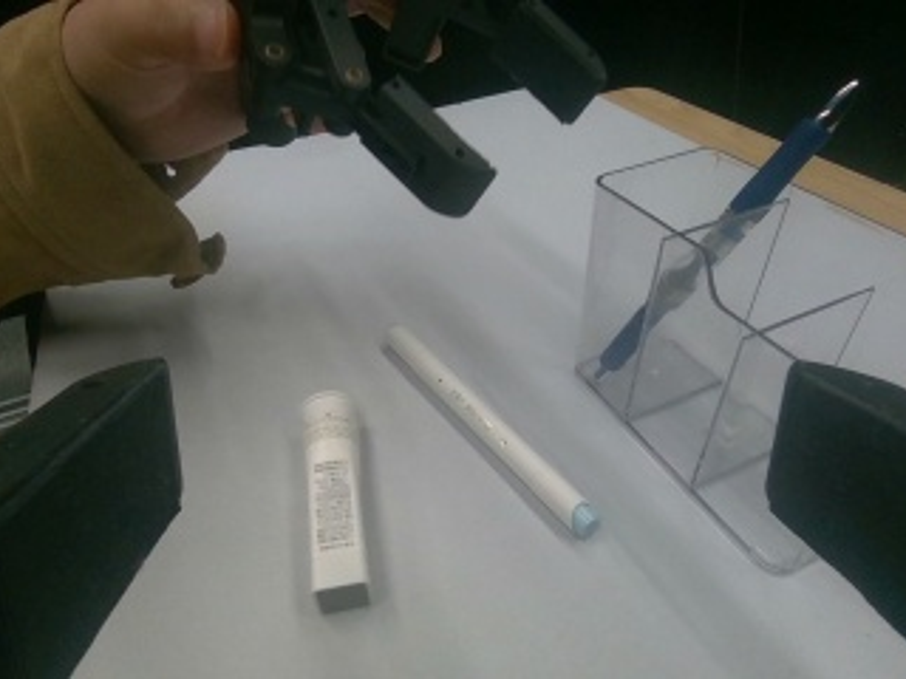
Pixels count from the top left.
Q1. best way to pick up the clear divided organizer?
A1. grip a wall gently, keep it upright

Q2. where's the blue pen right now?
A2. It's standing in the clear plastic holder.

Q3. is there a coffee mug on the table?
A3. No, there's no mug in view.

Q4. Ignore everything else; how wide is the small white tube at 335,510? Reply in plain English.
A4. For the small white tube at 335,510, the width is 2.0 centimeters.

